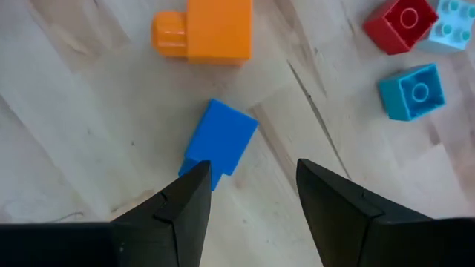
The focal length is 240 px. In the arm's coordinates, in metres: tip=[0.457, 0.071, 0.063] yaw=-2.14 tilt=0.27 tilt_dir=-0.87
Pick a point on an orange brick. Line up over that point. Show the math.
Orange brick: at (209, 30)
Spot straight below the gripper: (248, 155)
Gap right in the image ≈ -0.023 m
Gap up in the image ≈ 0.073 m
Image right, in the arm's axes = (cos(yaw), sin(yaw)) = (cos(-2.14), sin(-2.14)) = (-0.539, -0.842)
Image up, in the arm's axes = (-sin(yaw), cos(yaw)) = (0.842, -0.539)
Move = gap right × image right + gap up × image up = -0.023 × (-0.539, -0.842) + 0.073 × (0.842, -0.539) = (0.074, -0.020) m
New position = tip + move = (0.457, 0.071) + (0.074, -0.020) = (0.531, 0.051) m
Distance to move = √(0.074² + (-0.020)²) = 0.077 m
Lined up already (within 0.02 m)? 0.077 ≥ 0.02, so no
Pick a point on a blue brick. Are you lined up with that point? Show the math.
Blue brick: at (220, 141)
Spot straight below the gripper: (248, 155)
Gap right in the image ≈ -0.018 m
Gap up in the image ≈ 0.009 m
Image right, in the arm's axes = (cos(yaw), sin(yaw)) = (cos(-2.14), sin(-2.14)) = (-0.539, -0.842)
Image up, in the arm's axes = (-sin(yaw), cos(yaw)) = (0.842, -0.539)
Move = gap right × image right + gap up × image up = -0.018 × (-0.539, -0.842) + 0.009 × (0.842, -0.539) = (0.017, 0.010) m
New position = tip + move = (0.457, 0.071) + (0.017, 0.010) = (0.474, 0.081) m
Distance to move = √(0.017² + 0.010²) = 0.01972 m
Lined up (within 0.02 m)? 0.01972 < 0.02, so yes
